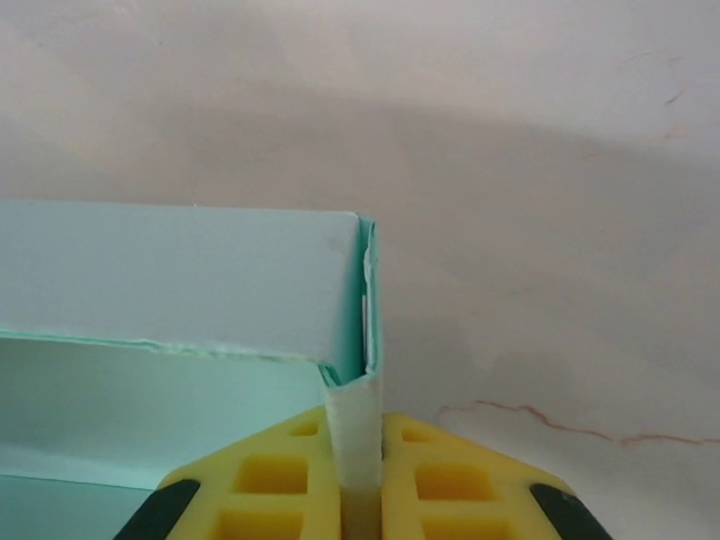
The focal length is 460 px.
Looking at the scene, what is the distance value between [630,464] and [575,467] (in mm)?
14

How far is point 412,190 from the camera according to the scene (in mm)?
159

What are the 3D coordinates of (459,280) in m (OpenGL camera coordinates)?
(0.032, -0.004, -0.146)

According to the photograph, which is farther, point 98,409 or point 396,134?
point 396,134

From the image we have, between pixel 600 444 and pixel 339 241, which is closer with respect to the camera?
pixel 339 241

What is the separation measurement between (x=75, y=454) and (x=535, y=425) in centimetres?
13.8

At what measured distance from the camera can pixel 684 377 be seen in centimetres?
12.1

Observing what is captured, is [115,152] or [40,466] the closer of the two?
[40,466]

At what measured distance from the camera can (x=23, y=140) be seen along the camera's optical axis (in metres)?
0.236

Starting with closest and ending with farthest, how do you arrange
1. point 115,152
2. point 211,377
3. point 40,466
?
point 211,377
point 40,466
point 115,152

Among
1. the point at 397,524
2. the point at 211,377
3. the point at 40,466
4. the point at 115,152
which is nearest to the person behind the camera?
the point at 397,524

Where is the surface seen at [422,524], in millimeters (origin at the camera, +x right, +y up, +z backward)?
(8, -32, -56)

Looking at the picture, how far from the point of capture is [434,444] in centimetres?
7.5

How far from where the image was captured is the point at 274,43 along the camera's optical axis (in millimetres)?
197

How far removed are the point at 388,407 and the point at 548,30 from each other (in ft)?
0.462

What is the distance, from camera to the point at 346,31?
186 millimetres

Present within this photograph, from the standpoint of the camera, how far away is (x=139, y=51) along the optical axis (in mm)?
224

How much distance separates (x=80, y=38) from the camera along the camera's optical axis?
0.242 m

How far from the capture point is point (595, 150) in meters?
0.143

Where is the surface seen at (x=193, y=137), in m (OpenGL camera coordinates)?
(-0.073, 0.058, -0.198)

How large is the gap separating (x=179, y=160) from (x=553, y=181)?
0.151 meters

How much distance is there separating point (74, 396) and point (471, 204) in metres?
0.132

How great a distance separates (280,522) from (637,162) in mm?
141
